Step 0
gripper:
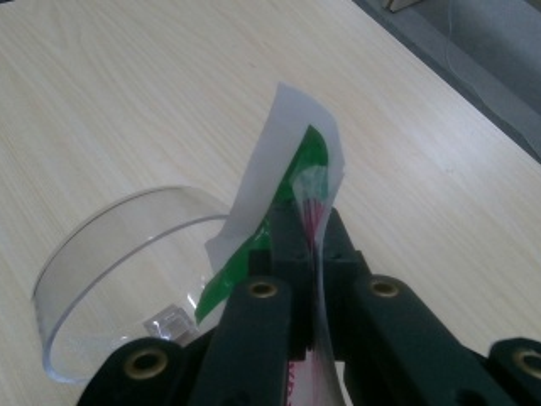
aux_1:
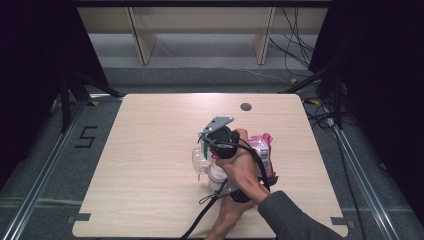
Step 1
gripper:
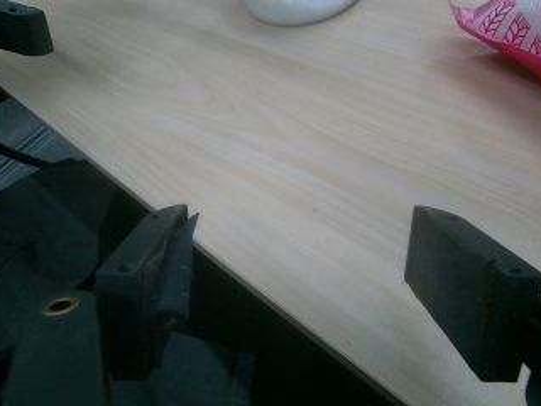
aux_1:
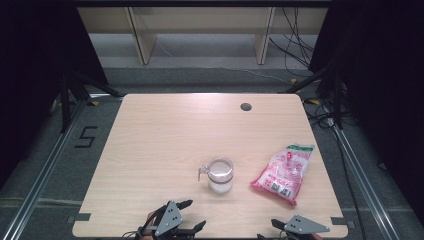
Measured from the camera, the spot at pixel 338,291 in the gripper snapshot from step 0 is 7.9 cm away.
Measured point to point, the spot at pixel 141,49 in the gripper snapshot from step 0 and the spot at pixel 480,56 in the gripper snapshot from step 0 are 158.4 cm apart.
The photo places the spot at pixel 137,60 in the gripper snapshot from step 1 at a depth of 23.5 cm.
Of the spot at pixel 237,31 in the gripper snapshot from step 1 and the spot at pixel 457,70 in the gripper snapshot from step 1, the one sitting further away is the spot at pixel 237,31 in the gripper snapshot from step 1.
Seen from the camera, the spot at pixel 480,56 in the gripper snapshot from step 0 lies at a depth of 151.2 cm.
